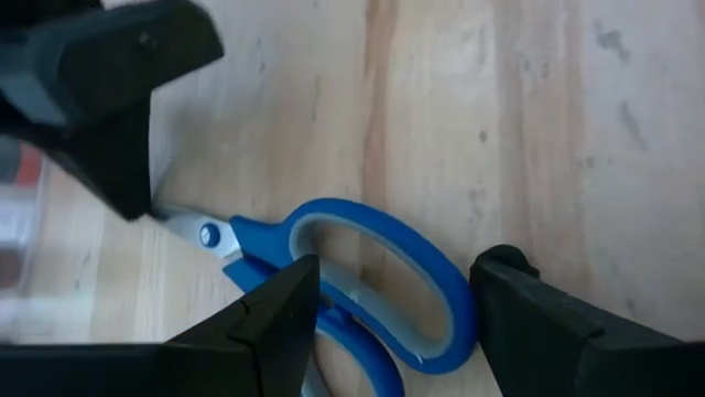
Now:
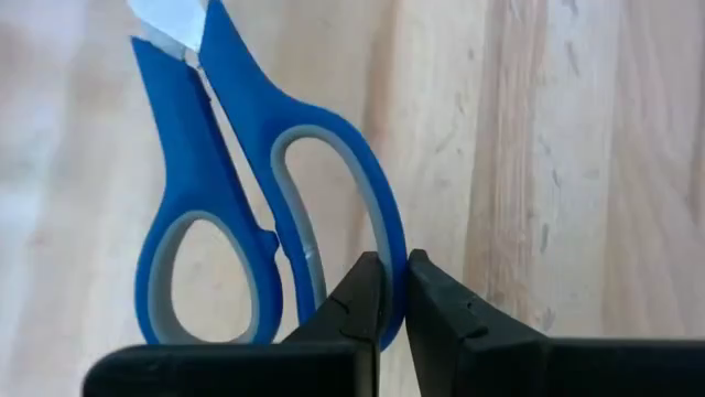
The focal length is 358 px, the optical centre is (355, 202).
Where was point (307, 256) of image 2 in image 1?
moved
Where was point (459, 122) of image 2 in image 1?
[489, 194]
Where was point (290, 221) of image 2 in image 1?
moved
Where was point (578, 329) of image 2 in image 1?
out of view
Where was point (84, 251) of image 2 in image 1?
hidden
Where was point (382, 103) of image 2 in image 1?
[389, 178]
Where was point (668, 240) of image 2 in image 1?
out of view
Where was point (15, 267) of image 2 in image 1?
hidden
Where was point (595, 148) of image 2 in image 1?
out of view
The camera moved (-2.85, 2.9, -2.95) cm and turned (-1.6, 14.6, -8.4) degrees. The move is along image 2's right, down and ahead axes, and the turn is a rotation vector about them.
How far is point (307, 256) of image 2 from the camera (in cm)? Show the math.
In image 1: it moved, so can't triangulate
Estimated depth: about 9.9 cm
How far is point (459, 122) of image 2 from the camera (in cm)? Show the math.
In image 1: (489, 194)
Lens distortion: small
Without the rotation = (489, 194) rotated by (1.6, -14.6, 8.4) degrees = (393, 197)
Parallax in y = 197 - 122 = 75 px
Pixels from centre = 197 - 202 = -5 px
Depth = (focal length * move down - pixels from centre * move ahead) / parallax = (358 * 2.9 - (-5) * (-2.95)) / 75 = (1038.2 - 14.75) / 75 = 1023.45 / 75 = 13.6 cm
